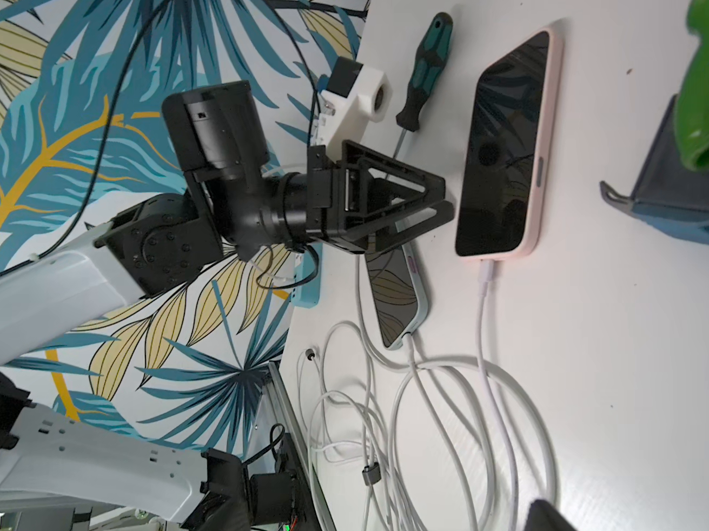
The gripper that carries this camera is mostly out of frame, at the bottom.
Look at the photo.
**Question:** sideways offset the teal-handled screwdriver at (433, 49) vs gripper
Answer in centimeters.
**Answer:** right: 4.5 cm

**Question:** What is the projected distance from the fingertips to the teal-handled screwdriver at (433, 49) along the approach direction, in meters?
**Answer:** 0.359 m

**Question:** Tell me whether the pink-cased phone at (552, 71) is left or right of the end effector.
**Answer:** right

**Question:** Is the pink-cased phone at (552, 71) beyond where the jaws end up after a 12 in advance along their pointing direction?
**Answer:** nope

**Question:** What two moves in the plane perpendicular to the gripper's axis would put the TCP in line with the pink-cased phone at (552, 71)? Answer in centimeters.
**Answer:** right: 11.3 cm and up: 11.3 cm

